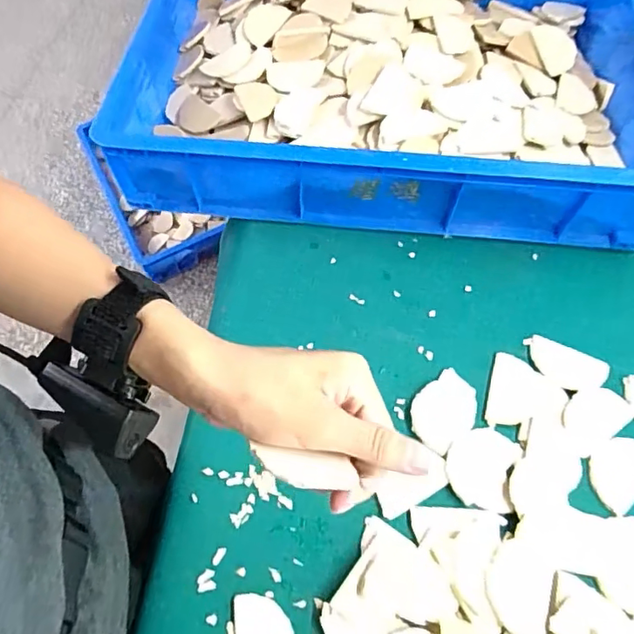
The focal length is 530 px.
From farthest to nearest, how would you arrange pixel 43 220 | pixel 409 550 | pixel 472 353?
pixel 472 353, pixel 409 550, pixel 43 220

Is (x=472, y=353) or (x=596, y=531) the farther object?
(x=472, y=353)

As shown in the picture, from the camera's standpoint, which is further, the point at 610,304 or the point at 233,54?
the point at 233,54

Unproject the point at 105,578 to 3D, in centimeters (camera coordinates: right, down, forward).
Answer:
(-13.4, 16.3, 34.1)

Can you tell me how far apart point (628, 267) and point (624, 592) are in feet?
1.011

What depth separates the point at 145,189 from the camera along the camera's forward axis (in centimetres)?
59.0

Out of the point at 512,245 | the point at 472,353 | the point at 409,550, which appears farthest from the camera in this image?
the point at 512,245

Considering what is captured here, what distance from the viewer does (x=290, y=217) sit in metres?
0.613

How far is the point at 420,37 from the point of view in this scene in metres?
0.634

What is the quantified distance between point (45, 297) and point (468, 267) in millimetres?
445

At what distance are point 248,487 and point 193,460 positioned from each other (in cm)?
5.4

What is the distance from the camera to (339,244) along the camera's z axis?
603 millimetres

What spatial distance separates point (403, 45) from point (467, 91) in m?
0.113

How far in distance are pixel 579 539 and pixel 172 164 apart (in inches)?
19.57

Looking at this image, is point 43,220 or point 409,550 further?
point 409,550

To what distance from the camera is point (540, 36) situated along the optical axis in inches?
26.31

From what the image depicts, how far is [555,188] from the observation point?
1.717ft

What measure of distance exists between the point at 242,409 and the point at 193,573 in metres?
0.253

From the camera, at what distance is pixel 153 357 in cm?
27.3

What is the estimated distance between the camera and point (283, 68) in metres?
0.617

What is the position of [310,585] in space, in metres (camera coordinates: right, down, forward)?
(-0.007, 0.211, 0.448)

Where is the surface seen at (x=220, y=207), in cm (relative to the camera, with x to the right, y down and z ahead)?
(-11.5, -12.9, 60.3)

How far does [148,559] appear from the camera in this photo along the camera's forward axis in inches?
17.90
